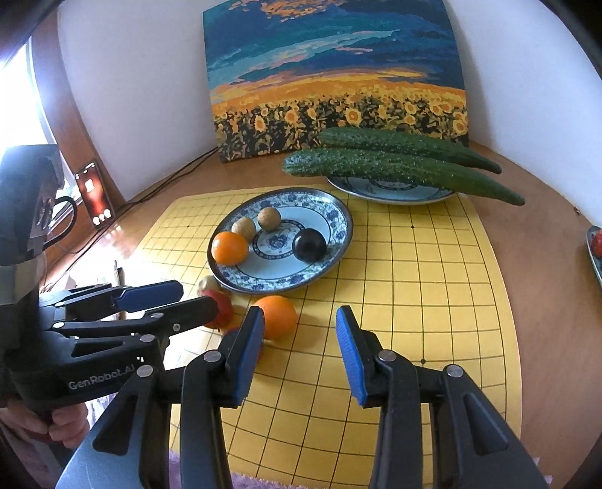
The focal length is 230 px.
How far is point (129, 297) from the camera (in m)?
0.135
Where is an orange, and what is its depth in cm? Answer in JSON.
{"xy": [228, 246], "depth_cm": 20.3}
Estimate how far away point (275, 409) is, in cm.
13.0
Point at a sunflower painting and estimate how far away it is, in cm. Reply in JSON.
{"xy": [293, 68], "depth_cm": 31.9}
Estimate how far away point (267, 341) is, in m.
0.168
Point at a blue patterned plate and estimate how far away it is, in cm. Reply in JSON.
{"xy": [270, 269], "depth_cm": 21.1}
